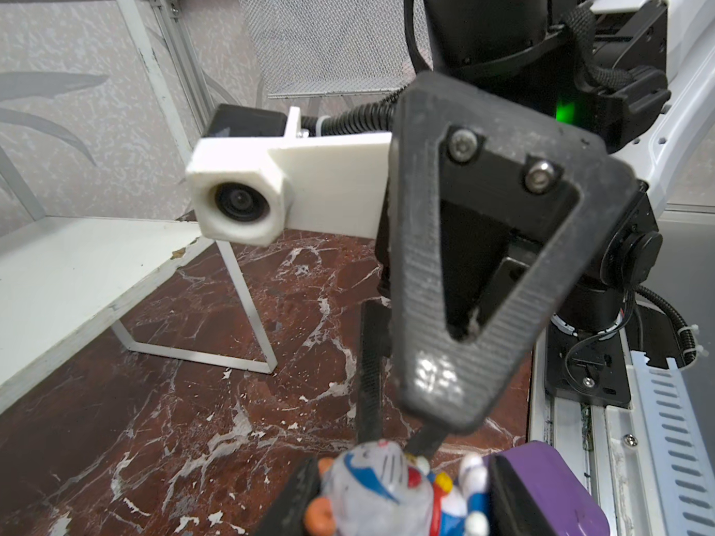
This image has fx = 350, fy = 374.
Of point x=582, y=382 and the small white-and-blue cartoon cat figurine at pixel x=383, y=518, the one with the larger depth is point x=582, y=382.
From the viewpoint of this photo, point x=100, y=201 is 0.704 metres away.
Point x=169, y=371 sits 0.423 metres from the camera.
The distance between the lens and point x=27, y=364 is 0.200 metres.
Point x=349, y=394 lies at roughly 0.347 metres from the camera.
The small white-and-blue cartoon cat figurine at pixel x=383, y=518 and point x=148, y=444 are 0.354 metres apart.
